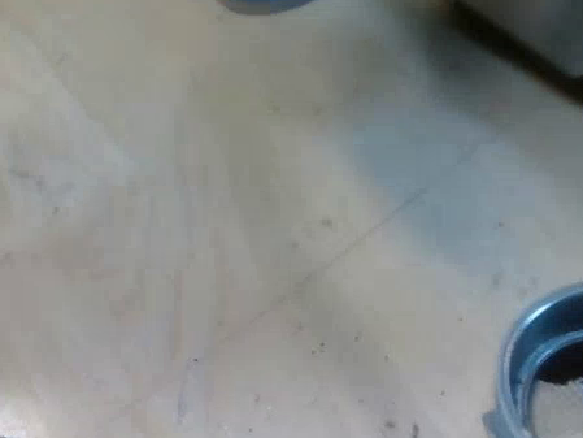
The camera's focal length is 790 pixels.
What's the range from the camera to point (207, 196)?
Answer: 28.6 centimetres
What's the range from the camera to point (218, 333)?
Answer: 25.4 centimetres
What's the range from the camera to point (35, 417)?
Answer: 24.7 centimetres
What's the range from the camera to point (473, 27)?
Answer: 31.4 centimetres
